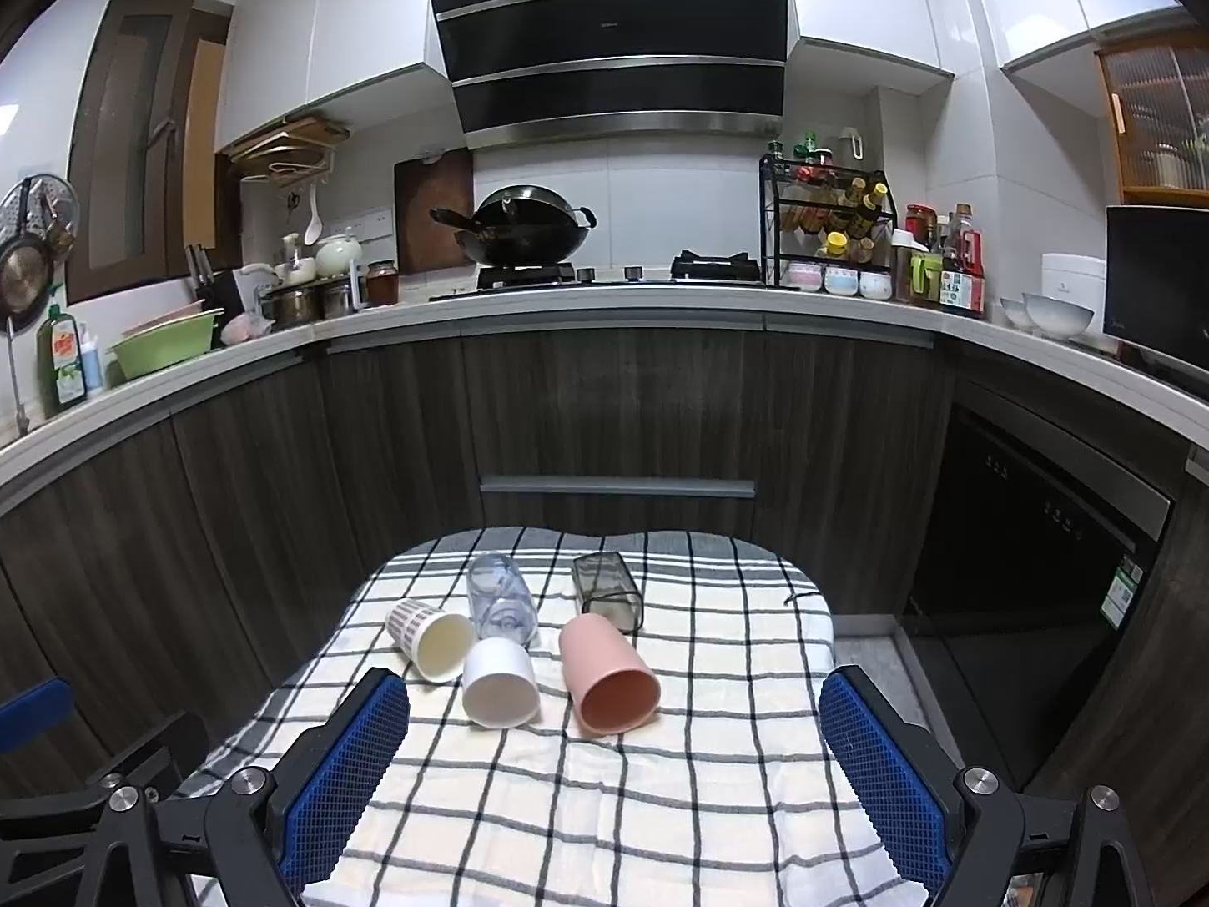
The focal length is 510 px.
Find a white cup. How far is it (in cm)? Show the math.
Position in the image: (500, 682)
Edge pixels: (461, 684), (536, 681)
Size in pixels = √((536 − 461)² + (684 − 681)²) = 75 px
True size ≈ 6.3 cm
Distance from the camera = focal length × true size ÷ size in pixels = 510 × 6.3 ÷ 75 = 42.8 cm
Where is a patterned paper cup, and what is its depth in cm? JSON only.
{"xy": [431, 638], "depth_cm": 46.5}
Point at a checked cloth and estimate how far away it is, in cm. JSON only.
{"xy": [607, 830], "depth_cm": 33.6}
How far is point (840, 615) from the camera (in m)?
1.16
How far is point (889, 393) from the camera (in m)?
0.89
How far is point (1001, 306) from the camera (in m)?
0.76
